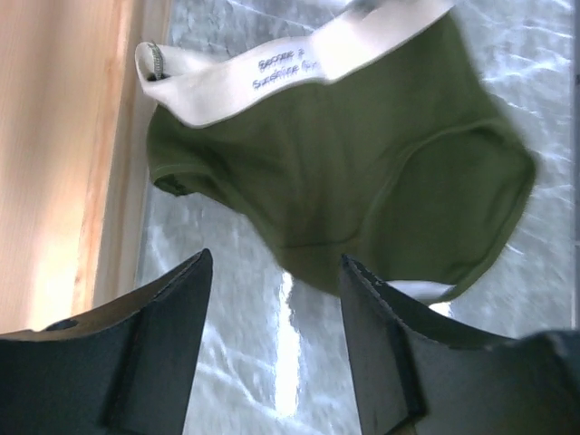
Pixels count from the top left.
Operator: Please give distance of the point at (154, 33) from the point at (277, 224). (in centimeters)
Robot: About 18.7 centimeters
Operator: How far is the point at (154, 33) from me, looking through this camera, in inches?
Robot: About 11.3 inches
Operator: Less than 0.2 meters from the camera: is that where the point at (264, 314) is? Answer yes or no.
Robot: No
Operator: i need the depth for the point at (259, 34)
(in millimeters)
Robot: About 293 millimeters
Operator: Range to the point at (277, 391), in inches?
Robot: About 10.4 inches
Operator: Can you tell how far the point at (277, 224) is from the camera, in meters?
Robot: About 0.266 meters
